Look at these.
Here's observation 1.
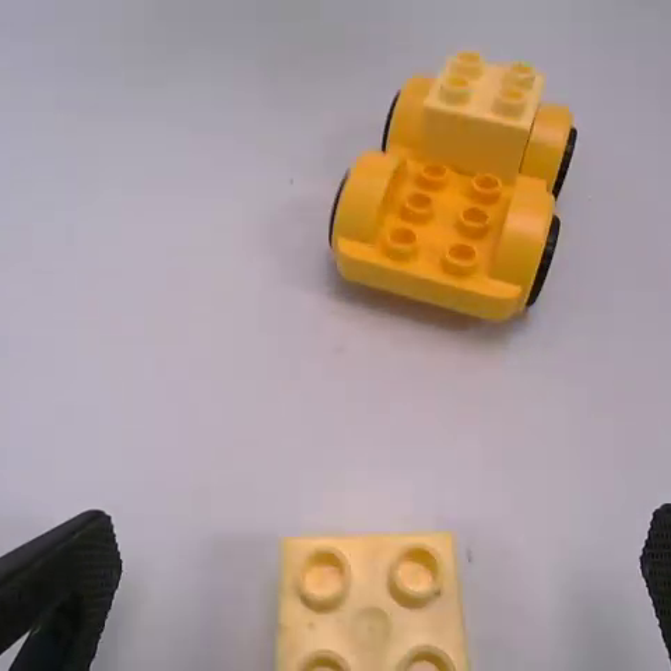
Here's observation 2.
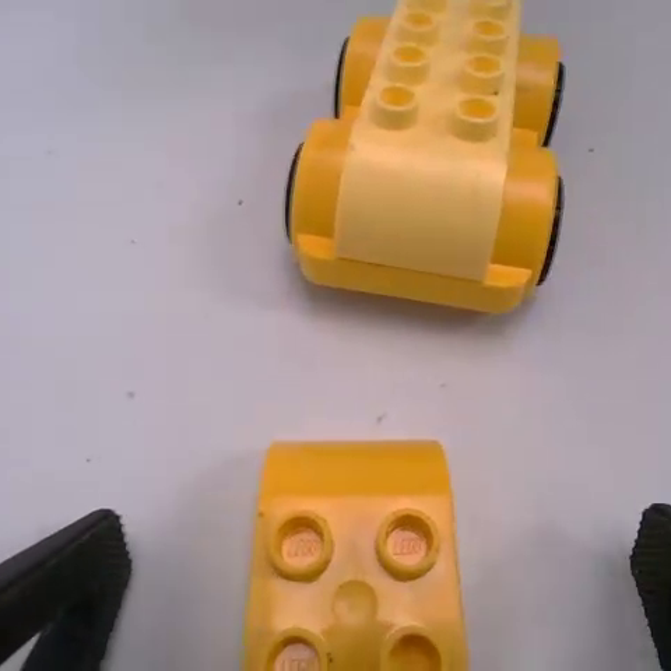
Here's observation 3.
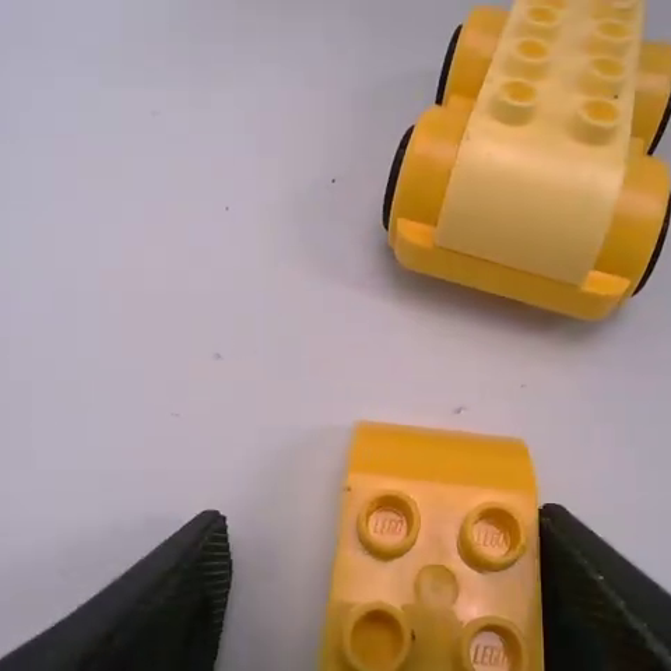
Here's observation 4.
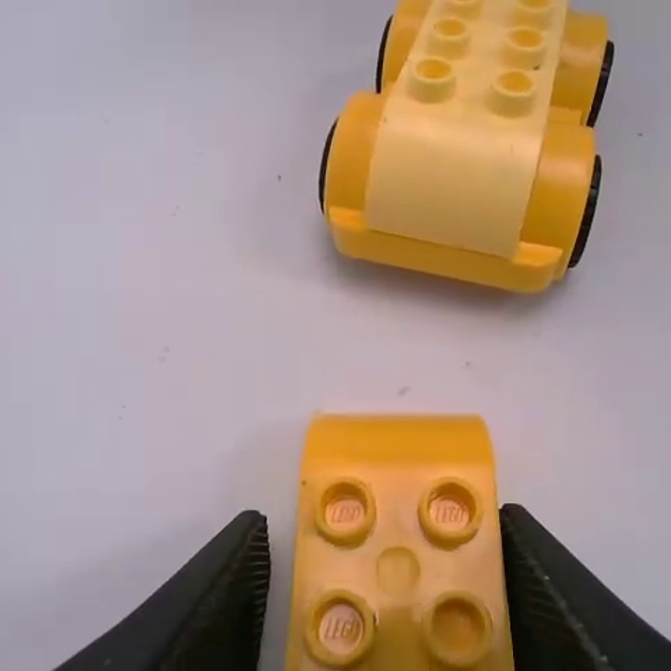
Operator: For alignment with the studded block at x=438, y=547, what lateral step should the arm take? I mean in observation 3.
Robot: right 0.9 cm
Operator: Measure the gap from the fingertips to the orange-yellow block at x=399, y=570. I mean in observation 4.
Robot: 1.3 cm
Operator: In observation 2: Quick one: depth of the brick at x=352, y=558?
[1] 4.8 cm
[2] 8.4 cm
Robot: 2
